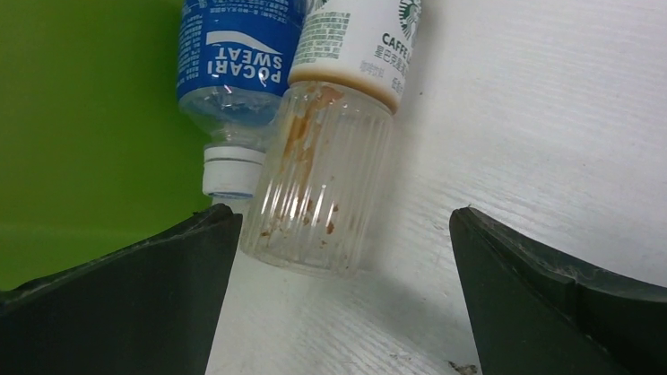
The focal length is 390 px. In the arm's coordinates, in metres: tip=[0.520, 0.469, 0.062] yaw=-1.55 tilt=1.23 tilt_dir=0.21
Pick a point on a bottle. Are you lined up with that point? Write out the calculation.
Bottle: at (307, 219)
Going straight down, the gripper lands at: (349, 215)
Offset right in the picture ≈ -0.013 m
Offset up in the picture ≈ -0.002 m
Picture right, in the arm's axes = (cos(yaw), sin(yaw)) = (cos(-1.55), sin(-1.55)) = (0.021, -1.000)
Picture up, in the arm's axes = (-sin(yaw), cos(yaw)) = (1.000, 0.021)
Move = offset right · picture right + offset up · picture up = -0.013 · (0.021, -1.000) + (-0.002) · (1.000, 0.021) = (-0.002, 0.013) m
New position = tip + move = (0.520, 0.469) + (-0.002, 0.013) = (0.518, 0.482) m
Distance to move = √((-0.002)² + 0.013²) = 0.013 m
Lined up (within 0.02 m)? 0.013 < 0.02, so yes
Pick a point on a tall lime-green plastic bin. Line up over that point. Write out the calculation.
Tall lime-green plastic bin: at (89, 147)
Going straight down, the gripper lands at: (349, 215)
Offset right in the picture ≈ -0.110 m
Offset up in the picture ≈ 0.033 m
Picture right, in the arm's axes = (cos(yaw), sin(yaw)) = (cos(-1.55), sin(-1.55)) = (0.021, -1.000)
Picture up, in the arm's axes = (-sin(yaw), cos(yaw)) = (1.000, 0.021)
Move = offset right · picture right + offset up · picture up = -0.110 · (0.021, -1.000) + 0.033 · (1.000, 0.021) = (0.031, 0.111) m
New position = tip + move = (0.520, 0.469) + (0.031, 0.111) = (0.551, 0.580) m
Distance to move = √(0.031² + 0.111²) = 0.115 m
Lined up to begin with (within 0.02 m)? 0.115 ≥ 0.02, so no
